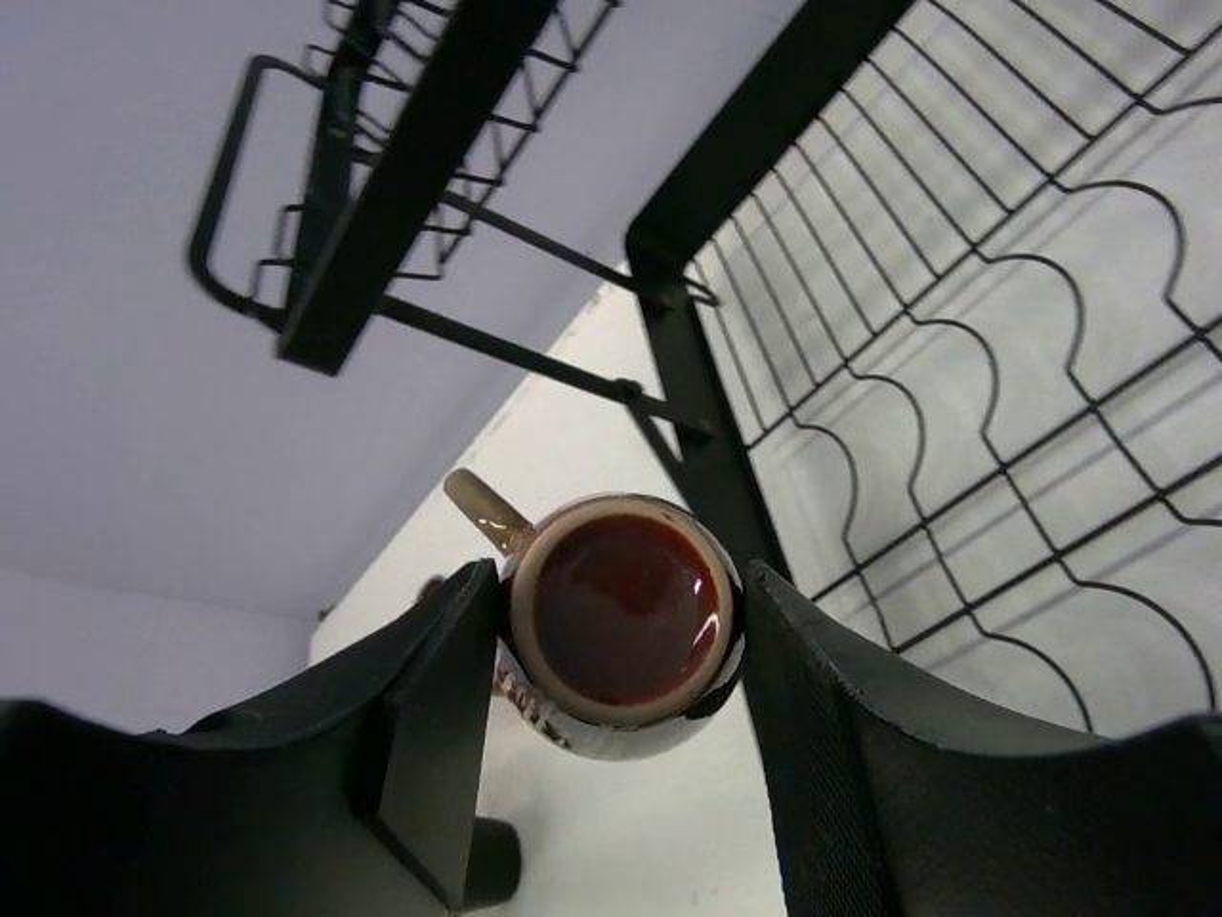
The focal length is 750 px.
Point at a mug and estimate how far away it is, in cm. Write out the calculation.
Pixel: (621, 629)
Edge pixels: (566, 748), (604, 494)
Size in the image = sqrt((604 - 566)^2 + (748 - 494)^2) = 257 px
True size ≈ 4.7 cm
Distance from the camera = focal length * true size / size in the image = 750 * 4.7 / 257 = 13.7 cm
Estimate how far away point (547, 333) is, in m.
0.668
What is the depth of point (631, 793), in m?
0.413
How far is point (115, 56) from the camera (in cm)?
45.5
